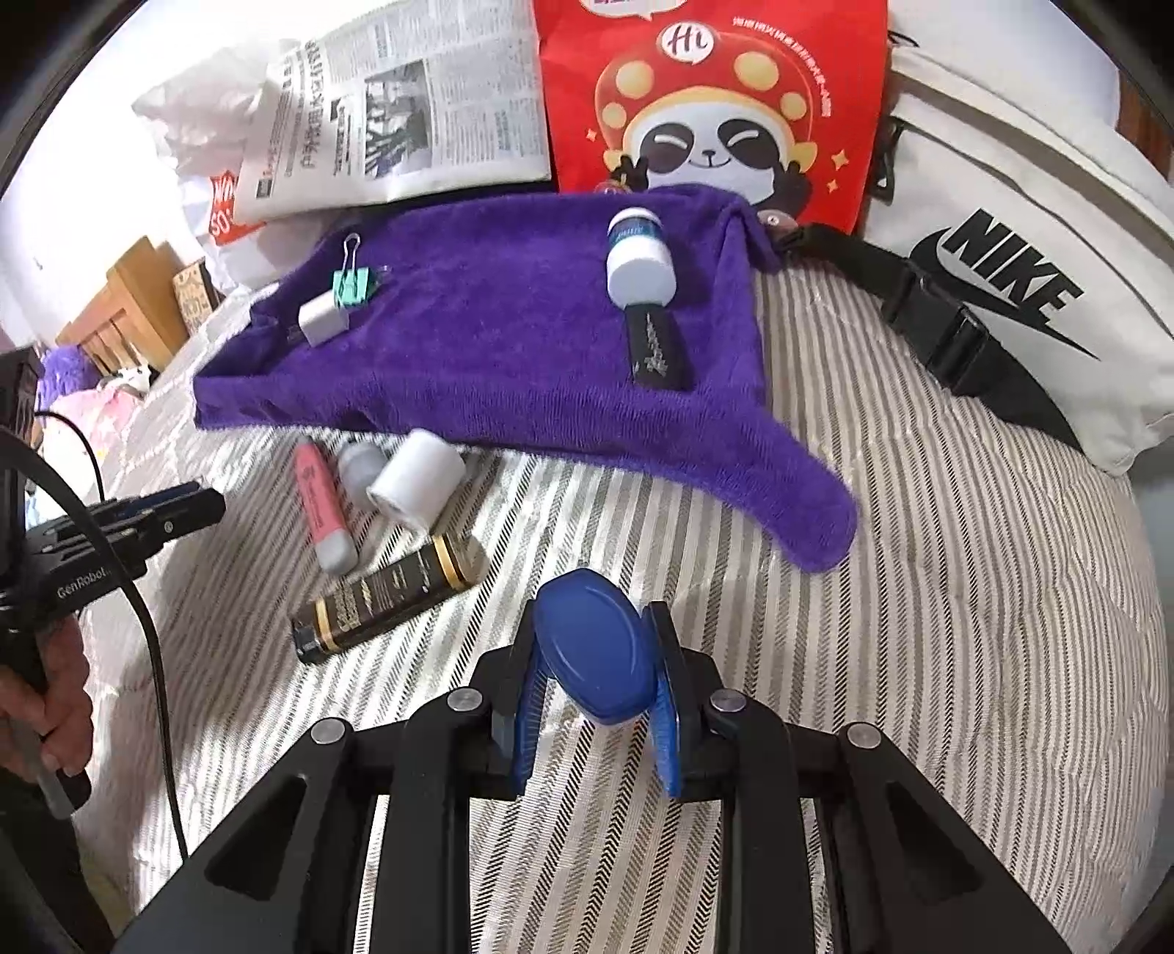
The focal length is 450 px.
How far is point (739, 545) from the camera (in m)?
0.156
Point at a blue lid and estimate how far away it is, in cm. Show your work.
Location: (596, 647)
Edges: (550, 671), (642, 622)
Size in the image = √((642 − 550)² + (671 − 622)²) = 104 px
Actual size ≈ 2.2 cm
Depth = focal length × actual size / size in the image = 450 × 2.2 / 104 = 9.5 cm
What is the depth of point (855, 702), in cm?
12.1
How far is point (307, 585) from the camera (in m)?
0.163
